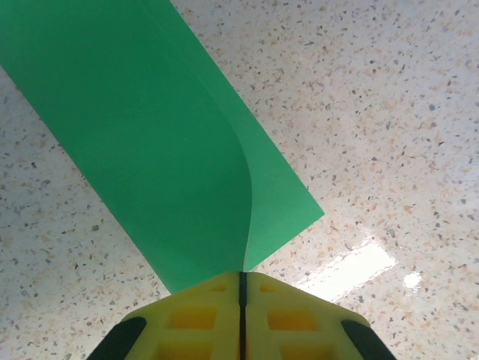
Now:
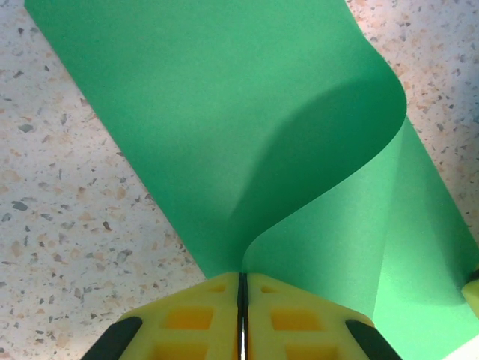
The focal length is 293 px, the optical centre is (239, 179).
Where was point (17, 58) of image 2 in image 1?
out of view
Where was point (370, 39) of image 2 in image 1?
[197, 35]
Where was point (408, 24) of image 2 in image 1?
[222, 24]
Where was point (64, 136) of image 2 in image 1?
[6, 110]
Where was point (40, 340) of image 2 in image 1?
out of view
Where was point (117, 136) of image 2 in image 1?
[39, 107]
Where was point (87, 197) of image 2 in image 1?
[21, 147]
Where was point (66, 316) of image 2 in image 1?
[9, 225]
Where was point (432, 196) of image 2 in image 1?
[252, 133]
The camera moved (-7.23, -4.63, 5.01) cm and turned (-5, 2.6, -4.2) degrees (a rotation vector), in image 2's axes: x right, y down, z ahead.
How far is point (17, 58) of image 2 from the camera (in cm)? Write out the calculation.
Same point in image 1: out of view, so can't triangulate
Estimated depth ≈ 9.6 cm
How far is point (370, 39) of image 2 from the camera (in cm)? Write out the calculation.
Same point in image 1: (197, 35)
Lens distortion: small
With the camera's turn undone = (197, 35) rotated by (5, -2.6, 4.2) degrees = (193, -3)
Parallax in x = 193 - 370 = -177 px
Pixels from centre = 193 - 239 = -46 px
Depth = (focal length × move right - pixels from centre × move ahead) / parallax = (293 × (-7.23) - (-46) × 5.01) / (-177) = (-2118.39 - (-230.46)) / (-177) = -1887.93 / (-177) = 10.7 cm
